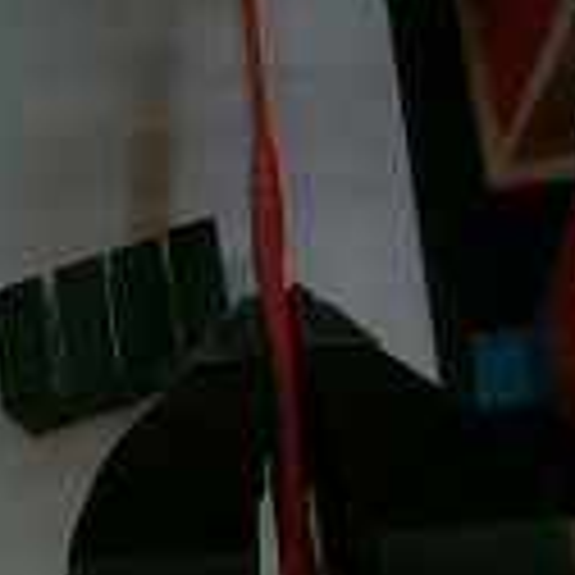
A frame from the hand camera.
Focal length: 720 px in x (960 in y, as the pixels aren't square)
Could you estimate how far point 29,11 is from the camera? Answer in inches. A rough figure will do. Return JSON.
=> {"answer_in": 14}
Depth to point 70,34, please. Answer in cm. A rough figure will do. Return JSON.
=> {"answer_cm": 35}
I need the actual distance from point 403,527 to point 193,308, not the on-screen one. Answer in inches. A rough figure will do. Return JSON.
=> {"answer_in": 8}
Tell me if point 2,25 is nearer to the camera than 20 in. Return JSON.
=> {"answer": true}
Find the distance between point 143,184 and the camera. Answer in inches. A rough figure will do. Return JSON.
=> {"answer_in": 13}
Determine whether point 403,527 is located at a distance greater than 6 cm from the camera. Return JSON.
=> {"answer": true}
